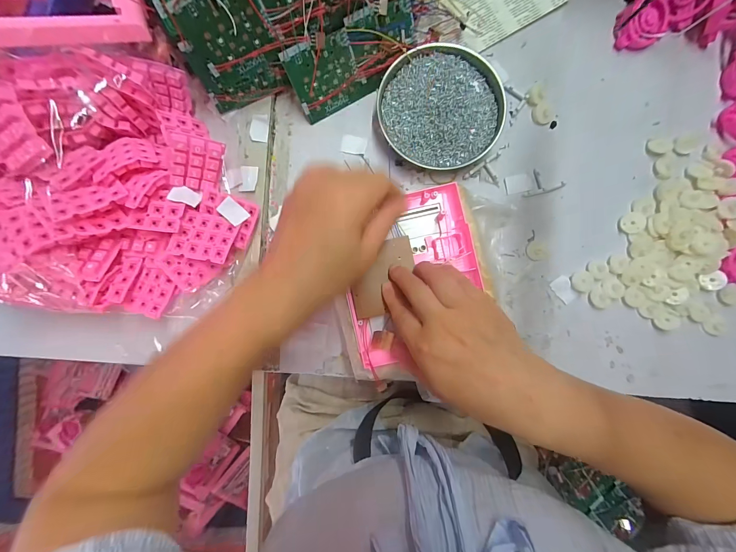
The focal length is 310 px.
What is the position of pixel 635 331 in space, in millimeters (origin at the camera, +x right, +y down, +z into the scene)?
(297, 62, 348)

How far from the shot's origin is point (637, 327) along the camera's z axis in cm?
34.9

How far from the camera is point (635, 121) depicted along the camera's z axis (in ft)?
1.18

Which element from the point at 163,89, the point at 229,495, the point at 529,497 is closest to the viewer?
the point at 529,497

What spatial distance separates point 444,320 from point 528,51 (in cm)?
34.5

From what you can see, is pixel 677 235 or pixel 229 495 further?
pixel 229 495

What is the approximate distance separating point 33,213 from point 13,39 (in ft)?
0.47

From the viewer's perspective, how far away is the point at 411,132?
0.35 m

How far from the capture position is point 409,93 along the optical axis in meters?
0.35

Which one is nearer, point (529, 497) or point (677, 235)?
point (529, 497)

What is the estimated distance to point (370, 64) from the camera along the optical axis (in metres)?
0.34

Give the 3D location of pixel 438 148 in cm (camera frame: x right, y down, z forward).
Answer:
(7.8, -14.2, 34.8)

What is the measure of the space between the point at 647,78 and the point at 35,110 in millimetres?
624

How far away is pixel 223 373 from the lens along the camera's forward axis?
0.22 m

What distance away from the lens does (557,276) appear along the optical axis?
354 mm

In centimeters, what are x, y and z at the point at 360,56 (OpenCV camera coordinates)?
(-0.8, -23.5, 33.5)

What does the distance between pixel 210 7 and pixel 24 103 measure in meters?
0.18

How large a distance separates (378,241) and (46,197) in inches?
11.65

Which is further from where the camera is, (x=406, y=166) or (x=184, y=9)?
(x=406, y=166)

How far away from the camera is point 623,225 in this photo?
0.35 metres

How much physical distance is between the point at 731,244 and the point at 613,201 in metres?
0.12

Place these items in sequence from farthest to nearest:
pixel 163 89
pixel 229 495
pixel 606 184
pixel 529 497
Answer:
pixel 229 495, pixel 606 184, pixel 163 89, pixel 529 497

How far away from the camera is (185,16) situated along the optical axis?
0.864 ft
